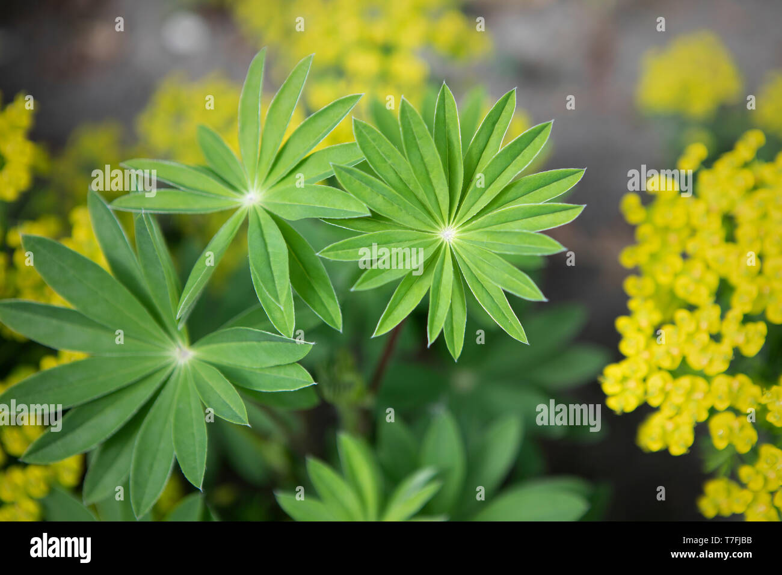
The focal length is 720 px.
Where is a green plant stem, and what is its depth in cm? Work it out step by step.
Location: (385, 358)
Edge pixels: (372, 391), (403, 319)
Apparent span = √((403 − 372)² + (391 − 319)²) = 78 px
Actual span ≈ 3.3 cm
Distance from the camera = focal length × actual span / apparent span = 720 × 3.3 / 78 = 30.5 cm
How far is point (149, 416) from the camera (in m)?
0.260
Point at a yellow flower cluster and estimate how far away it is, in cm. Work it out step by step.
Location: (688, 77)
Edge pixels: (636, 89), (735, 67)
Apparent span = √((735 − 636)² + (89 − 67)²) = 101 px
Actual span ≈ 6.1 cm
Distance from the camera = focal length × actual span / apparent span = 720 × 6.1 / 101 = 43.5 cm
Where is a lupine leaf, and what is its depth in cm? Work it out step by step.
Location: (453, 210)
Edge pixels: (443, 83), (458, 356)
Apparent span = √((458 − 443)² + (356 − 83)²) = 273 px
Actual span ≈ 9.2 cm
Distance from the camera = focal length × actual span / apparent span = 720 × 9.2 / 273 = 24.3 cm
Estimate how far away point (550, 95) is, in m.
0.521
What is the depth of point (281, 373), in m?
0.251
